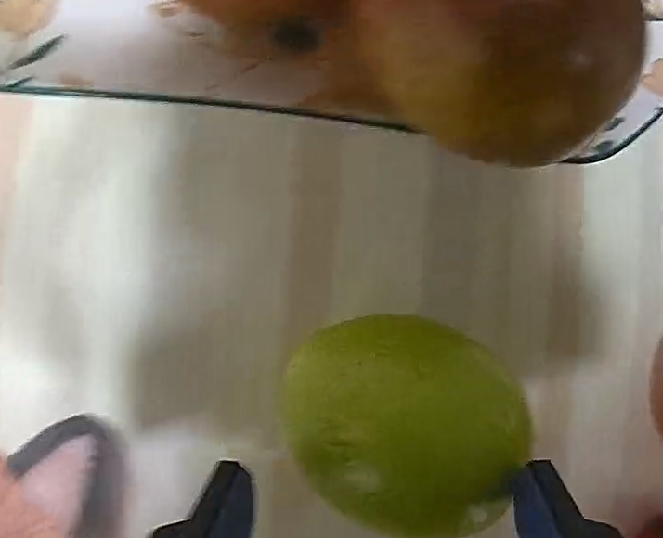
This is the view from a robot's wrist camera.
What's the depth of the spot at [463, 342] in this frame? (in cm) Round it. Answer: 12
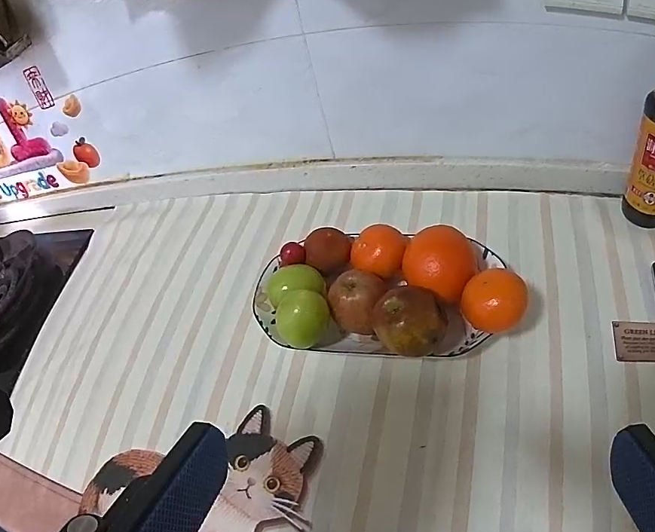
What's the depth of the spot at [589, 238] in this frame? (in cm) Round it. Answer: 49
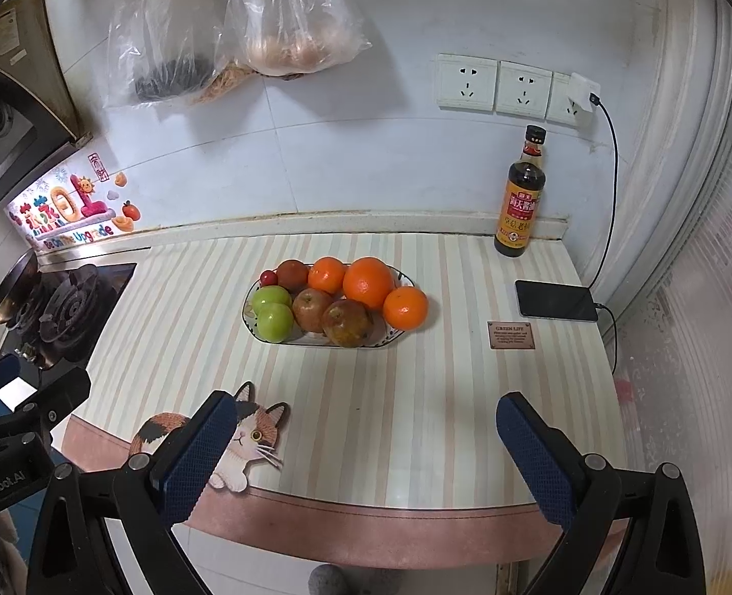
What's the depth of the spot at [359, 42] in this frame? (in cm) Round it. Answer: 28
